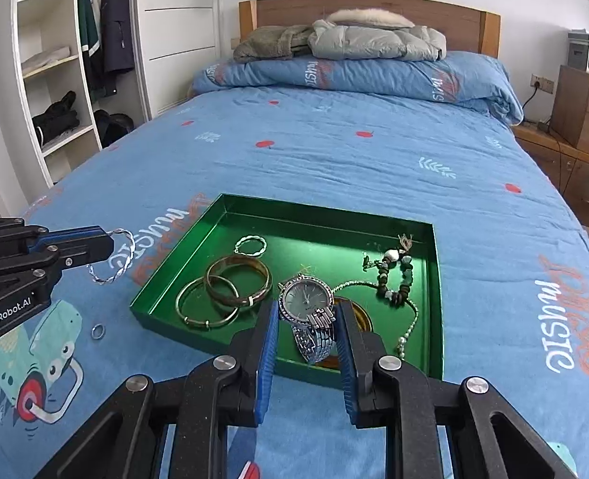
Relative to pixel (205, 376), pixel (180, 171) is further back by 49.7 cm.
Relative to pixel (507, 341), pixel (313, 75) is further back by 87.9 cm.
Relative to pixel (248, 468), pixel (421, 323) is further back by 9.4 cm.
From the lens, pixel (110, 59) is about 101.7 cm away.
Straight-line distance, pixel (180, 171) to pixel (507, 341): 62.1 cm.
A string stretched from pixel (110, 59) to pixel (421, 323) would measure 160.2 cm.
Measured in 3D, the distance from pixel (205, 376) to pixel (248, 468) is 18.0 cm.
